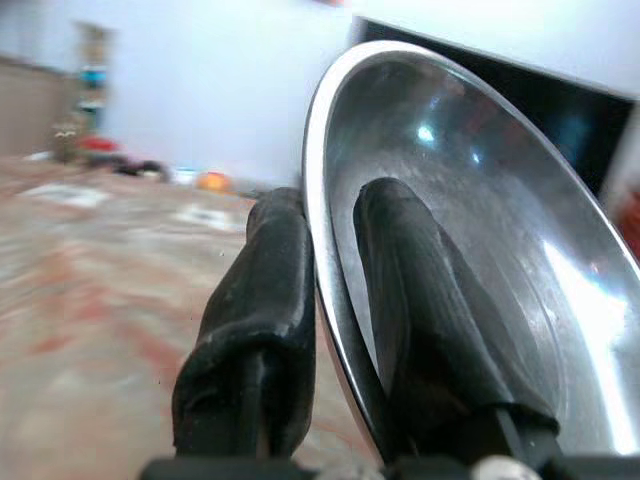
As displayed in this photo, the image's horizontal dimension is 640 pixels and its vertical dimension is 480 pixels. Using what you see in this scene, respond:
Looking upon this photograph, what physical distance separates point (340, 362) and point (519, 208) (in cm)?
16.1

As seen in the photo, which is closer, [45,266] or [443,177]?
[443,177]

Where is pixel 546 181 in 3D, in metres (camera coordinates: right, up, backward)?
(0.114, 0.027, -0.197)

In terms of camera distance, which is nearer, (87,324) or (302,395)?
(302,395)

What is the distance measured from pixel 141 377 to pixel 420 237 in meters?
0.258

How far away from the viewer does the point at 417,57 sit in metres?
0.144

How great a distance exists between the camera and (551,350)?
17.2cm

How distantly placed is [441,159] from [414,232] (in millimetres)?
118

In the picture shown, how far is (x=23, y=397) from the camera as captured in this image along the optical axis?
0.755ft

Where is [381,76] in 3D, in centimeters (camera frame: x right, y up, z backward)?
(2.2, 5.4, -13.5)

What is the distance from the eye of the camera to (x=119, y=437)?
0.217 m

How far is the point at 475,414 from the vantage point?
6.6 cm

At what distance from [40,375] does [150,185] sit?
54.0 cm

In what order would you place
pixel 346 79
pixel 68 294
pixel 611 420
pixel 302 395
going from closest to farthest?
pixel 302 395
pixel 346 79
pixel 611 420
pixel 68 294

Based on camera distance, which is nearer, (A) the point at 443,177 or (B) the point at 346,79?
(B) the point at 346,79

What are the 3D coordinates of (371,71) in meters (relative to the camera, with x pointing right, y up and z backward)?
(0.017, 0.052, -0.127)

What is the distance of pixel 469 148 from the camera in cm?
18.5

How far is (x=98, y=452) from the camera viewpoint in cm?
20.4

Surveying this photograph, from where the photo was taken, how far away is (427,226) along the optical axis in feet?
0.241

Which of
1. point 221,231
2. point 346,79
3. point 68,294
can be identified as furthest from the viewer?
point 221,231

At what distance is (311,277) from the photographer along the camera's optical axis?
0.066 meters

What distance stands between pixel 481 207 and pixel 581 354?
0.251 ft

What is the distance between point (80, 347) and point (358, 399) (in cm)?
28.3
